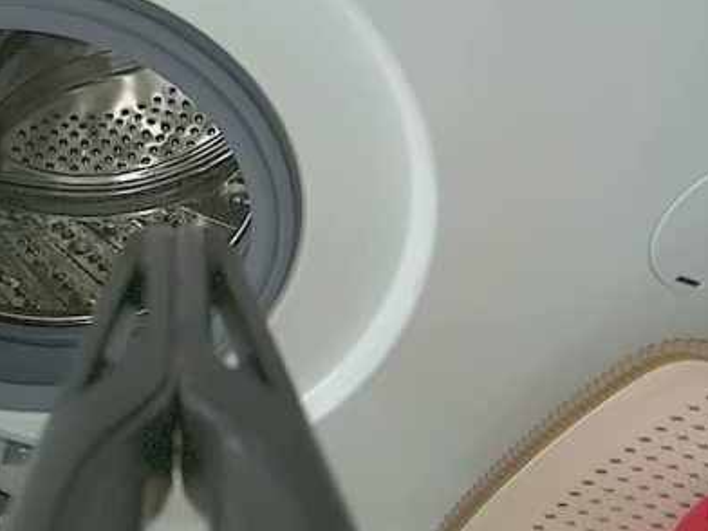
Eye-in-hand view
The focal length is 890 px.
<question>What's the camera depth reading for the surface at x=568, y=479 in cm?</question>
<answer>62.8</answer>
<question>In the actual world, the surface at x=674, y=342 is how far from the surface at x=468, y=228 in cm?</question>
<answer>12.4</answer>
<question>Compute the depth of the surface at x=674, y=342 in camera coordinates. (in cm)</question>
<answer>53.2</answer>
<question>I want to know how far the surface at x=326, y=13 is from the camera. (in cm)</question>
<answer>46.3</answer>
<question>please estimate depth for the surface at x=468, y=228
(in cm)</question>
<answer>55.6</answer>
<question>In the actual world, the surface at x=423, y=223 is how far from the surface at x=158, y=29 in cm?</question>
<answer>19.9</answer>
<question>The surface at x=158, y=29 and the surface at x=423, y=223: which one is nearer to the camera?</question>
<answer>surface at x=158, y=29</answer>
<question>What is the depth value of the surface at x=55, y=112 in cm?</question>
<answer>88.1</answer>
